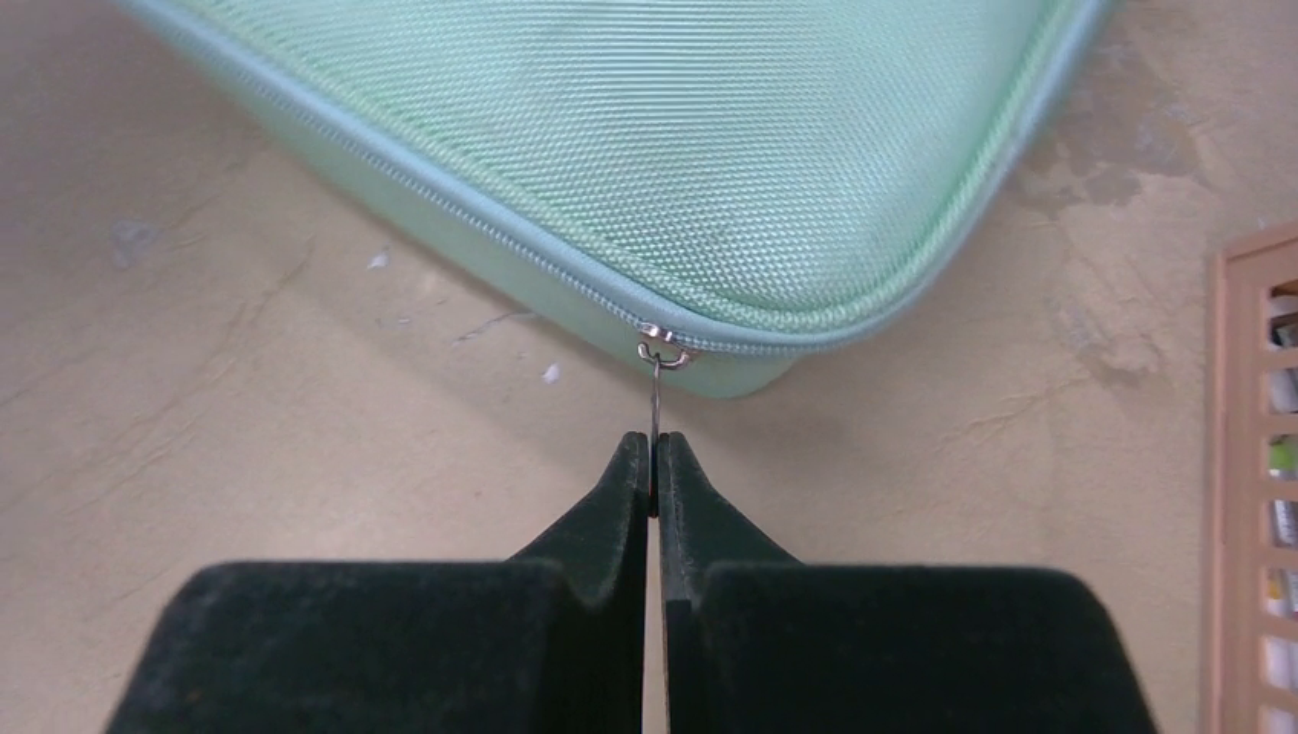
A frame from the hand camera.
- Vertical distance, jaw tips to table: 7.3 centimetres
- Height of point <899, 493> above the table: 0.0 centimetres
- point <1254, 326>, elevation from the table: 1.7 centimetres
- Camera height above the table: 22.4 centimetres
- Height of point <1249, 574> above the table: 1.5 centimetres
